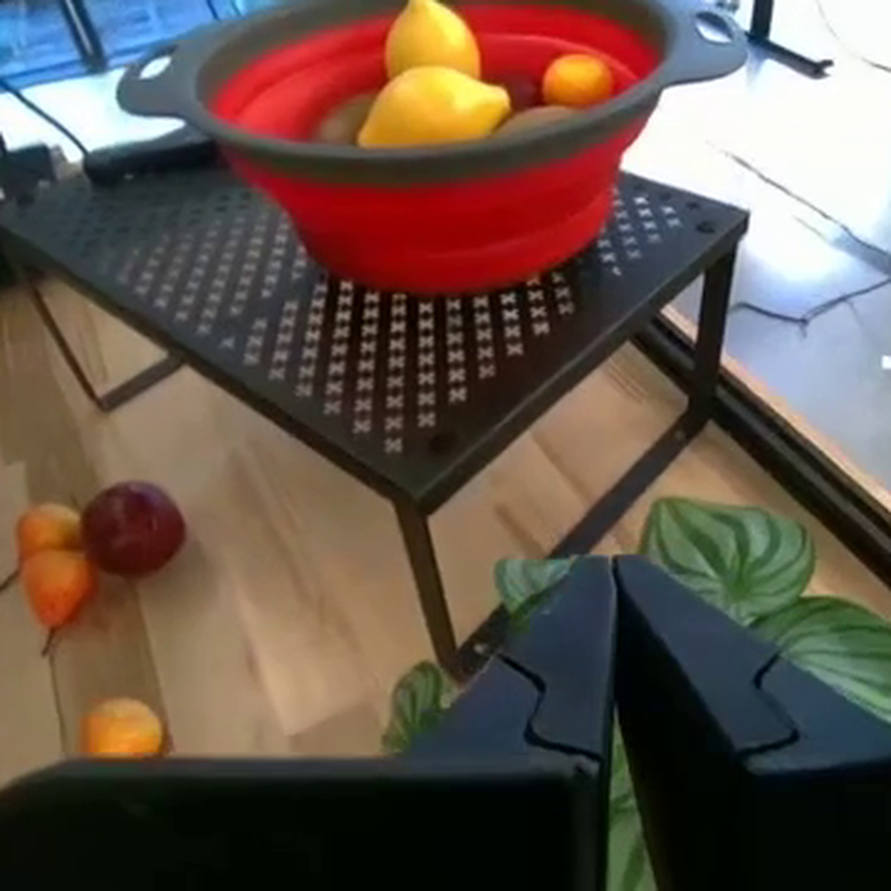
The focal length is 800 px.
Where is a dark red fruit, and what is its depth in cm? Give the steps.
Pixel: (137, 530)
Edge pixels: (82, 529), (184, 529)
Size in pixels = 184 - 82 = 102 px
Actual size ≈ 4.7 cm
Distance from the camera = focal length × actual size / size in pixels = 800 × 4.7 / 102 = 36.9 cm
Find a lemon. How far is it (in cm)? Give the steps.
Pixel: (439, 107)
Edge pixels: (372, 110), (508, 99)
Size in pixels = √((508 - 372)² + (110 - 99)²) = 136 px
Actual size ≈ 5.5 cm
Distance from the camera = focal length × actual size / size in pixels = 800 × 5.5 / 136 = 32.4 cm
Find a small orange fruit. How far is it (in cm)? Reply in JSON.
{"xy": [120, 731], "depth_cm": 32.7}
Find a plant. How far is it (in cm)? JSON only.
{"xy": [736, 553], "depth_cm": 23.1}
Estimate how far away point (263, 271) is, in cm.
35.5
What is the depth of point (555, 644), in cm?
7.7
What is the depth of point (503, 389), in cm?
29.1
